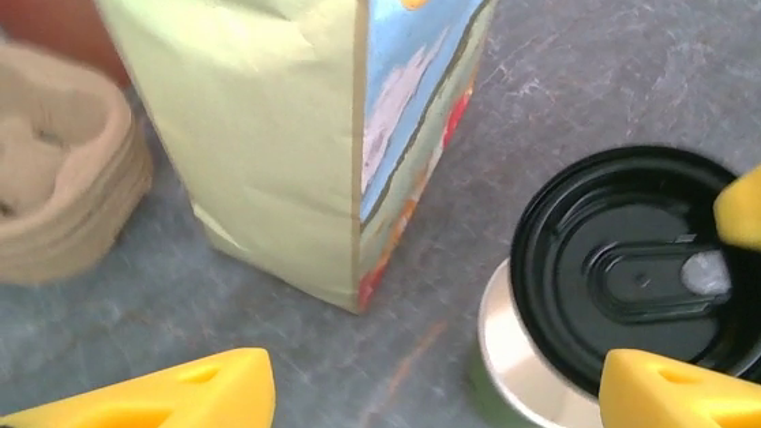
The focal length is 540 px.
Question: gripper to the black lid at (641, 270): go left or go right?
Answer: right

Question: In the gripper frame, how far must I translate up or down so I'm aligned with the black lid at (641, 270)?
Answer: 38 mm down

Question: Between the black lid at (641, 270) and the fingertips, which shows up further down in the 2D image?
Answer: the fingertips

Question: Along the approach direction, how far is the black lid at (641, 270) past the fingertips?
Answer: 83 mm

